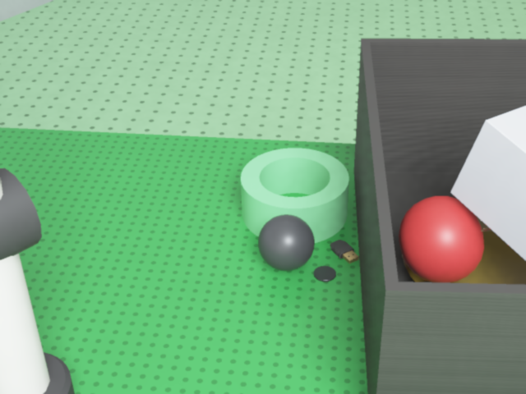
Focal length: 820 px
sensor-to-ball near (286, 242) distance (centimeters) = 79.3
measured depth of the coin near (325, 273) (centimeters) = 82.2
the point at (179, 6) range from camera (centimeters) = 336.2
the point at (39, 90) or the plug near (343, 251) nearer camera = plug near (343, 251)
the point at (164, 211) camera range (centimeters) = 91.6
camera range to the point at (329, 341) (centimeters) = 74.8
